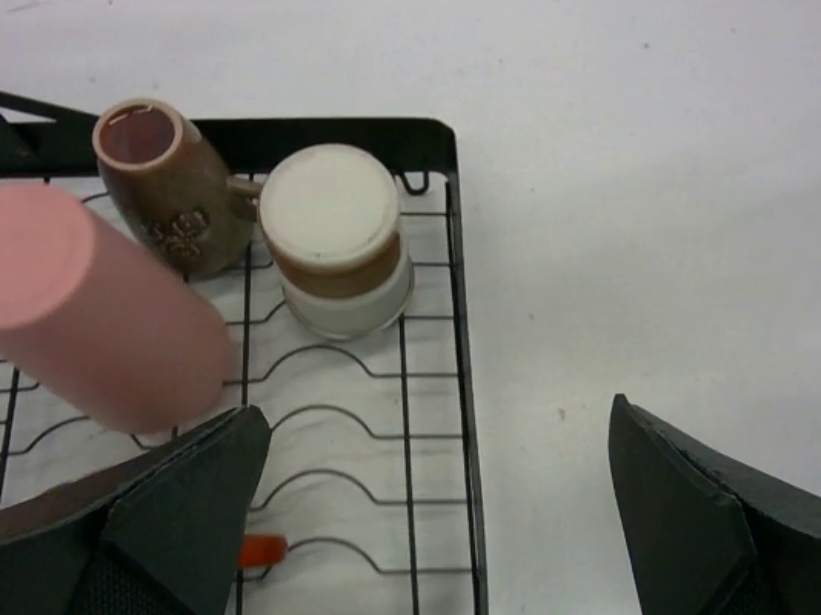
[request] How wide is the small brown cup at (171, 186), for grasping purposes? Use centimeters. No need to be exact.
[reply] 6 centimeters
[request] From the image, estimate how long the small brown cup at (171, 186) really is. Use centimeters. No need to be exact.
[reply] 10 centimeters
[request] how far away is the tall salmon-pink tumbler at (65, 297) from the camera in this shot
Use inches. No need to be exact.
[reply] 8 inches
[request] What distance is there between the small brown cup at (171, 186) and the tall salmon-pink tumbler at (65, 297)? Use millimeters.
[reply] 97 millimeters
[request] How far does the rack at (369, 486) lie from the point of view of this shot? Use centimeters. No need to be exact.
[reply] 33 centimeters
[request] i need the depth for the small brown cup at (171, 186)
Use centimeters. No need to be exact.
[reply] 29 centimeters
